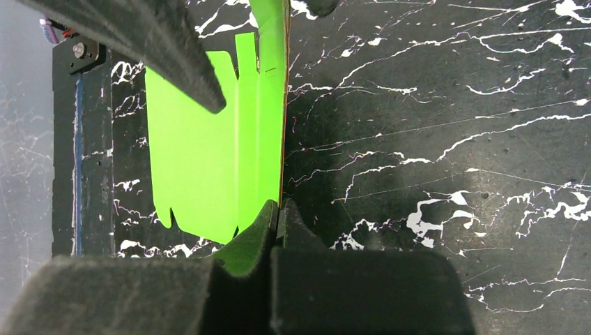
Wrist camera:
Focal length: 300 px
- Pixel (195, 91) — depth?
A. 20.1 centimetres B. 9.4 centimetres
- B. 9.4 centimetres
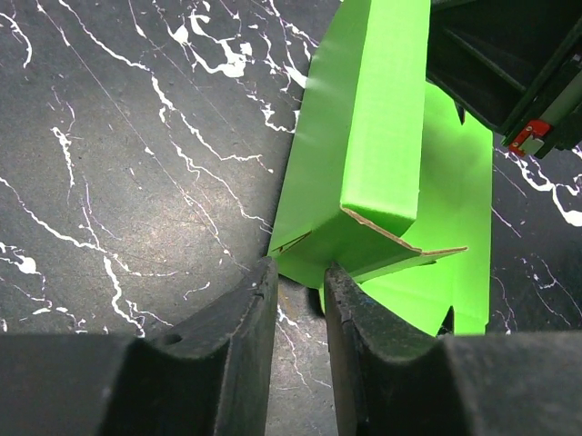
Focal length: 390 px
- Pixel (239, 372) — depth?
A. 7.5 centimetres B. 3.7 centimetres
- A. 7.5 centimetres
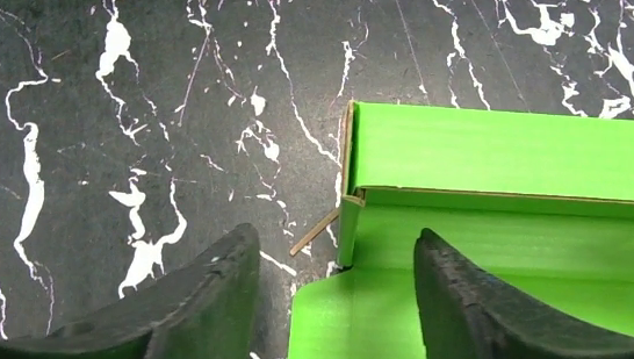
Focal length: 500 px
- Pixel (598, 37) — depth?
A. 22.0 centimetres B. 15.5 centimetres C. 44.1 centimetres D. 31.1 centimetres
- A. 22.0 centimetres
